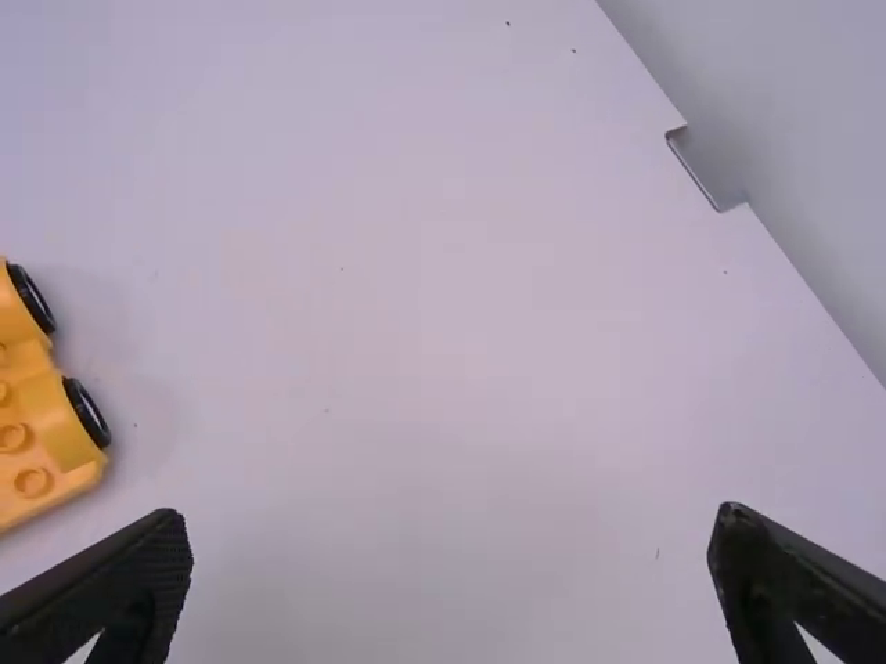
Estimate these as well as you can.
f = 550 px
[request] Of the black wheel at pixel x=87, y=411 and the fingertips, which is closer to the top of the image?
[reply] The black wheel at pixel x=87, y=411.
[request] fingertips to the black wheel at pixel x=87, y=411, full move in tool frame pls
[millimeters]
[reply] Left: 122 millimeters, down: 29 millimeters, forward: 83 millimeters.
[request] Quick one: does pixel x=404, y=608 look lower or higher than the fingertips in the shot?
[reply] Lower.
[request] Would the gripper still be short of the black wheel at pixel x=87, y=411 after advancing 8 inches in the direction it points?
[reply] No.
